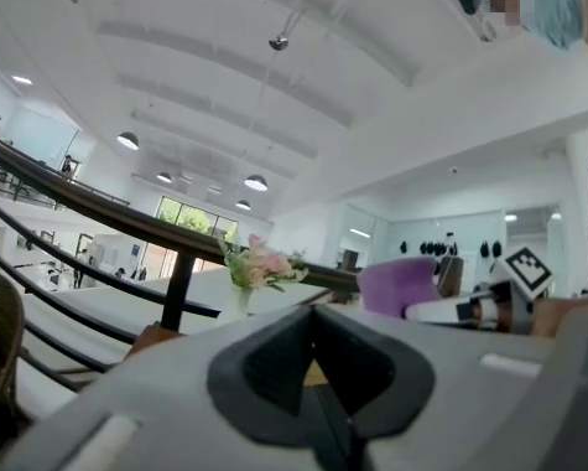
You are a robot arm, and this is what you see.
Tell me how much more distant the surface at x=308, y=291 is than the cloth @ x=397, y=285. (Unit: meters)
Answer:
2.20 m.
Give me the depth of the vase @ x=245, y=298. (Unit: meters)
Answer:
0.45 m.
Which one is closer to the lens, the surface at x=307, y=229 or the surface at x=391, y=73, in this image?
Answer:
The surface at x=391, y=73.
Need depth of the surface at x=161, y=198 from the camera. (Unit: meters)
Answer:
5.31 m.
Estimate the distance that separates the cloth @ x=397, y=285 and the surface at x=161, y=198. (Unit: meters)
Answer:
6.84 m.
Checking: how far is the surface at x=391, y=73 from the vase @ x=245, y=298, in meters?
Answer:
3.30 m.
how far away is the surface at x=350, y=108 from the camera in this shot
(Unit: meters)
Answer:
3.09 m.
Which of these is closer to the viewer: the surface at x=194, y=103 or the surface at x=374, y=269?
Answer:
The surface at x=374, y=269.
